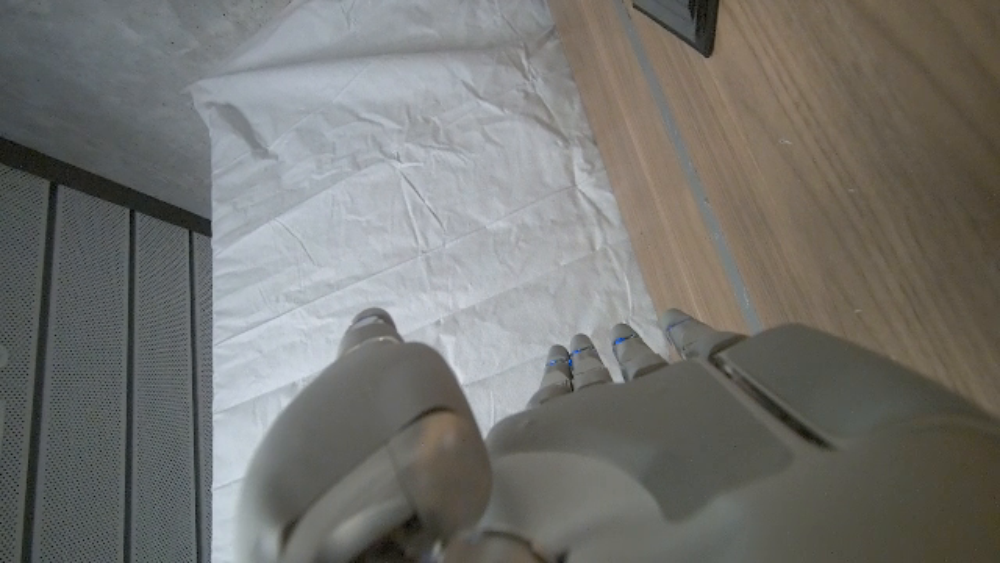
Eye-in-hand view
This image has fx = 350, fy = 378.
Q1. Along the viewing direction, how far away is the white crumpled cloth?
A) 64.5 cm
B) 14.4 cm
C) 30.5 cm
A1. A)

